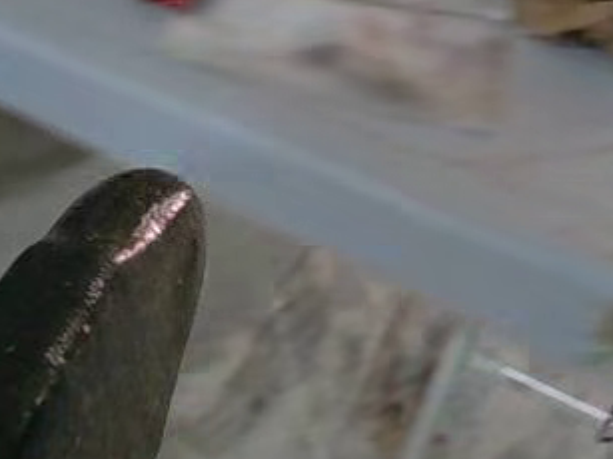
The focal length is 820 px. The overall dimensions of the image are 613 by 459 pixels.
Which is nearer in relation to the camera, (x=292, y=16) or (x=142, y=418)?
(x=142, y=418)

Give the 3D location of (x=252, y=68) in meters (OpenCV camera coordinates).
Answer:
(-0.024, -0.071, 0.358)

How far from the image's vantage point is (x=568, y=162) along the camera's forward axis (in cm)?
30.9

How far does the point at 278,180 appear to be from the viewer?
311 millimetres

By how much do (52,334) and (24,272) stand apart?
1.1 centimetres

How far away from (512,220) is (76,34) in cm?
22.2

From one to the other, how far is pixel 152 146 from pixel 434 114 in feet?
0.384

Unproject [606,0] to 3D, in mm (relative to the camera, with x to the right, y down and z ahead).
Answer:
(160, -122, 411)

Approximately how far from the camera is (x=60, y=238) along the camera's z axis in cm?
8.3

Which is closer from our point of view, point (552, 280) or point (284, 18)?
point (552, 280)

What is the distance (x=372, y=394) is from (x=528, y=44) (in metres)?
0.809

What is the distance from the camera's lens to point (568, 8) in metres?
0.405

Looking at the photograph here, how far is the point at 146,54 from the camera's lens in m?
0.366

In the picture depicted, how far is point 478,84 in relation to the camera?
0.356 meters

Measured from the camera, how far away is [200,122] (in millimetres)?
326

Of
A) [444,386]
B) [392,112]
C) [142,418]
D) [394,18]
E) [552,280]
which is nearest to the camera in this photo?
[142,418]

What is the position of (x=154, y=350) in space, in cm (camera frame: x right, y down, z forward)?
(-1.5, 1.2, 8.8)

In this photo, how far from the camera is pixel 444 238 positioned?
0.277m

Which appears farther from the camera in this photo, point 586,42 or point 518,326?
point 586,42

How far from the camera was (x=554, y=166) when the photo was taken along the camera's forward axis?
0.306 meters

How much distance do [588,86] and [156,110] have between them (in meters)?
0.193

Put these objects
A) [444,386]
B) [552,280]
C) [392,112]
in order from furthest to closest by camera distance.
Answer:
1. [444,386]
2. [392,112]
3. [552,280]

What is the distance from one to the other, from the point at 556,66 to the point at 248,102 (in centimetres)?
15.1
